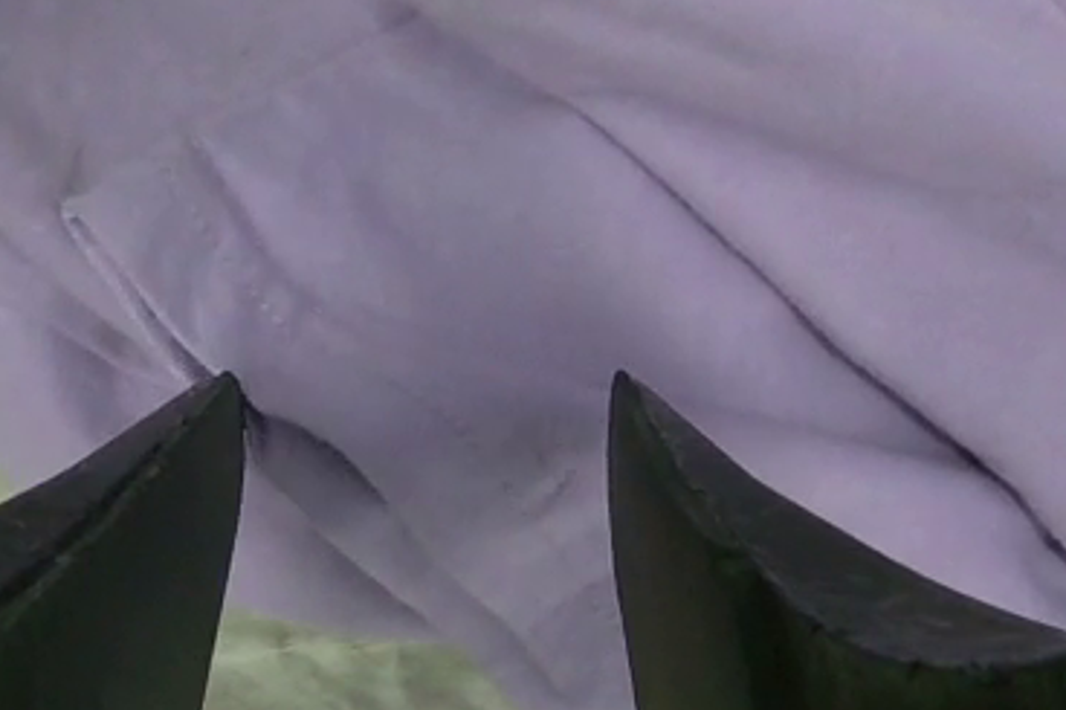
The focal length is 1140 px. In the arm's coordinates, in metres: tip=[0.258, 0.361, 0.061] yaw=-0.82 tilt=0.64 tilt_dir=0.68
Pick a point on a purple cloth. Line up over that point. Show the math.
Purple cloth: pixel (427, 4)
Going straight down, the gripper lands at: (418, 361)
Error right in the image ≈ 0.002 m
Error up in the image ≈ 0.051 m
Image right, in the arm's axes = (cos(yaw), sin(yaw)) = (cos(-0.82), sin(-0.82)) = (0.682, -0.731)
Image up, in the arm's axes = (-sin(yaw), cos(yaw)) = (0.731, 0.682)
Move = error right × image right + error up × image up = 0.002 × (0.682, -0.731) + 0.051 × (0.731, 0.682) = (0.039, 0.033) m
Goal = tip + move = (0.258, 0.361) + (0.039, 0.033) = (0.297, 0.394) m
Length of the move = √(0.039² + 0.033²) = 0.051 m
Lined up before moving (within 0.02 m)? 0.051 ≥ 0.02, so no
